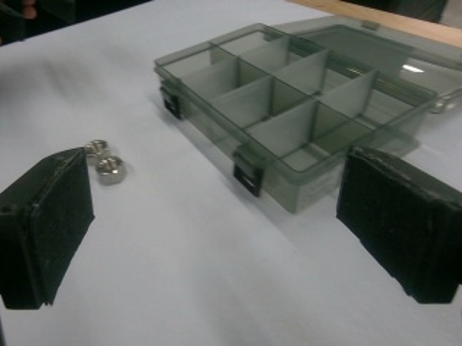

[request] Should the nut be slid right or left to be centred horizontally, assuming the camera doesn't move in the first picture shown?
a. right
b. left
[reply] a.
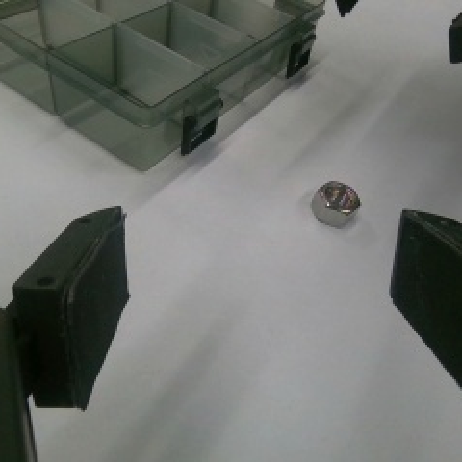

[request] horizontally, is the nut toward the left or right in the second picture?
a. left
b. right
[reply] b.
